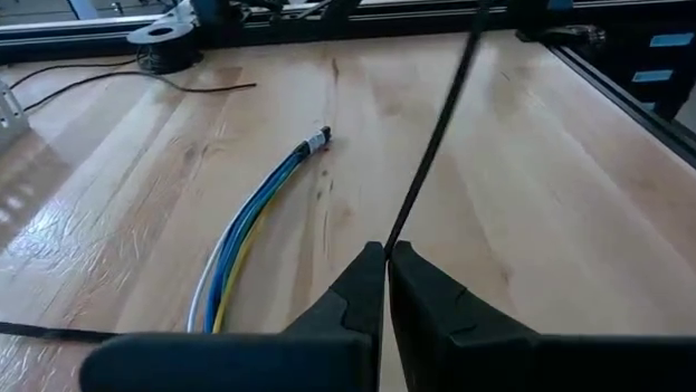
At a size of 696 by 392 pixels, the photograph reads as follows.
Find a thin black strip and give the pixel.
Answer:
[436, 140]

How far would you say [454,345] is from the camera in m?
0.06

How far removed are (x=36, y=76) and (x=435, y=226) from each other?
46.2 centimetres

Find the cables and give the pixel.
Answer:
[251, 221]

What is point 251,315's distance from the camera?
15.8 centimetres

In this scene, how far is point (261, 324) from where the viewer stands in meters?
0.15

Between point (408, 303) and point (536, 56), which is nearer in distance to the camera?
point (408, 303)

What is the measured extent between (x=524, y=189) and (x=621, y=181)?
57mm

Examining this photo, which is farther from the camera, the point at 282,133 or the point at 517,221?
the point at 282,133

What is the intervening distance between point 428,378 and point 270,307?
0.349 ft

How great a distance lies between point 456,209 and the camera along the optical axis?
0.20 meters

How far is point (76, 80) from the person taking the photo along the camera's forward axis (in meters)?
0.38

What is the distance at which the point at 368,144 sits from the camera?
25.4 cm

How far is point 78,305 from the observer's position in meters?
0.17

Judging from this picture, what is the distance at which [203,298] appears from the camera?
166 mm

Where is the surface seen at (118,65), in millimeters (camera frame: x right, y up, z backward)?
(-258, 148, -406)

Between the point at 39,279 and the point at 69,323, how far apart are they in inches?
1.56

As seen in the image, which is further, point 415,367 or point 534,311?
point 534,311

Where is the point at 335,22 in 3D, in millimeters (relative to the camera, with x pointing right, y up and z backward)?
(-14, 199, -416)
